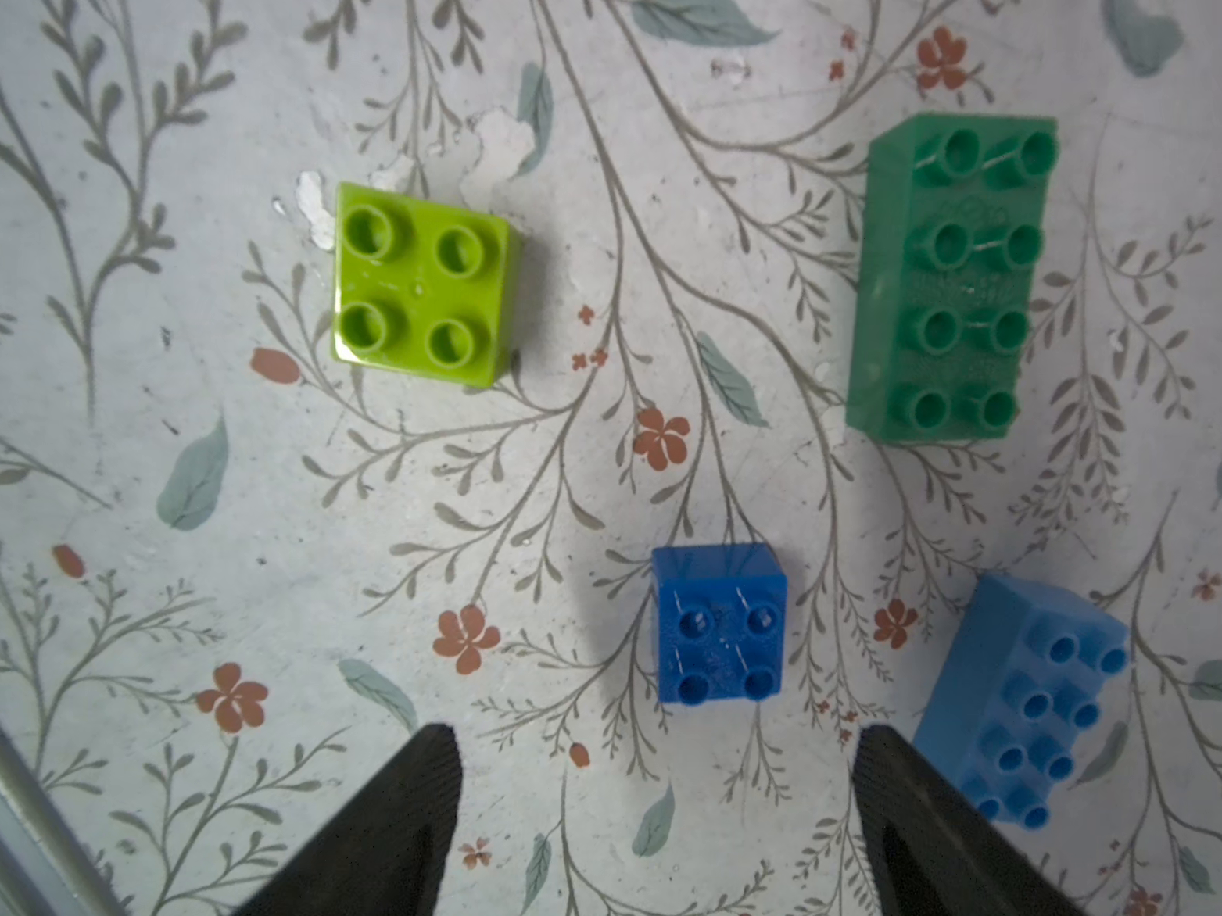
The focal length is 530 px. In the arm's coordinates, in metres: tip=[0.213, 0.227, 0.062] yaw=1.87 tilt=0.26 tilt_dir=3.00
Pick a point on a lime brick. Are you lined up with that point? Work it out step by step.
Lime brick: at (424, 265)
Where the gripper would land: (637, 606)
Error right in the image ≈ -0.044 m
Error up in the image ≈ 0.082 m
Image right, in the arm's axes = (cos(yaw), sin(yaw)) = (cos(1.87), sin(1.87)) = (-0.295, 0.956)
Image up, in the arm's axes = (-sin(yaw), cos(yaw)) = (-0.956, -0.295)
Move = error right × image right + error up × image up = -0.044 × (-0.295, 0.956) + 0.082 × (-0.956, -0.295) = (-0.065, -0.066) m
Target = tip + move = (0.213, 0.227) + (-0.065, -0.066) = (0.148, 0.161) m
Distance to move = √((-0.065)² + (-0.066)²) = 0.093 m
Lined up (within 0.02 m)? 0.093 ≥ 0.02, so no
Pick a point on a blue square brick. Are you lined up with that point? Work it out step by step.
Blue square brick: at (721, 584)
Where the gripper would land: (637, 606)
Error right in the image ≈ 0.018 m
Error up in the image ≈ 0.015 m
Image right, in the arm's axes = (cos(yaw), sin(yaw)) = (cos(1.87), sin(1.87)) = (-0.295, 0.956)
Image up, in the arm's axes = (-sin(yaw), cos(yaw)) = (-0.956, -0.295)
Move = error right × image right + error up × image up = 0.018 × (-0.295, 0.956) + 0.015 × (-0.956, -0.295) = (-0.020, 0.013) m
Target = tip + move = (0.213, 0.227) + (-0.020, 0.013) = (0.193, 0.240) m
Distance to move = √((-0.020)² + 0.013²) = 0.024 m
Lined up (within 0.02 m)? 0.024 ≥ 0.02, so no
